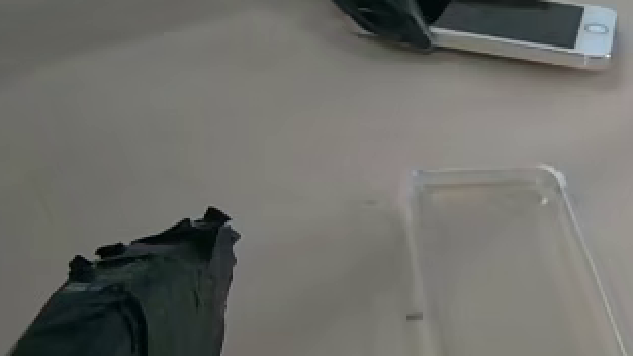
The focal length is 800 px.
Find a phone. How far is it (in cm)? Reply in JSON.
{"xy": [536, 31], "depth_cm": 34.6}
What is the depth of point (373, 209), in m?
0.28
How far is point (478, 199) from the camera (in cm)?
28.6
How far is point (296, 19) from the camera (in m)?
0.37
